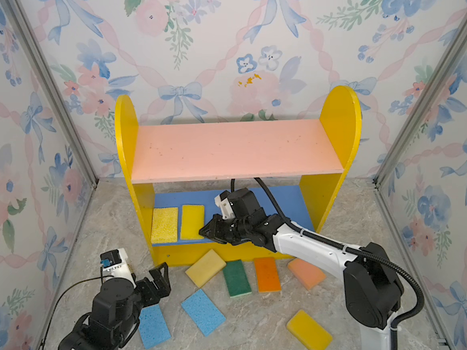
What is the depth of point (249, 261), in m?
0.99
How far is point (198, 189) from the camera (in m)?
1.21
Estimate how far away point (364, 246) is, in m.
1.03
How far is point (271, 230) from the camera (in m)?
0.66
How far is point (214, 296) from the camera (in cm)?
92.2
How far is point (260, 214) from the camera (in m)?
0.73
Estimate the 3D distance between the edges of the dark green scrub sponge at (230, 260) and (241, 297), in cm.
12.0
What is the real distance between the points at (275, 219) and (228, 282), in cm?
32.6
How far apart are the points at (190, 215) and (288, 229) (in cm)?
35.8
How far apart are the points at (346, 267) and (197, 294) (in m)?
0.50
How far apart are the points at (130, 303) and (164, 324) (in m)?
0.36
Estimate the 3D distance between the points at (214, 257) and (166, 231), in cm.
18.7
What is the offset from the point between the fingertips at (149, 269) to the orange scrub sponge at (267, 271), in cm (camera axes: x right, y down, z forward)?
32.6, 5.0, 22.9
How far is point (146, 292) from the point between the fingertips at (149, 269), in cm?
10.6
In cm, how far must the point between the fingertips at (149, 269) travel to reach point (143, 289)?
10.7
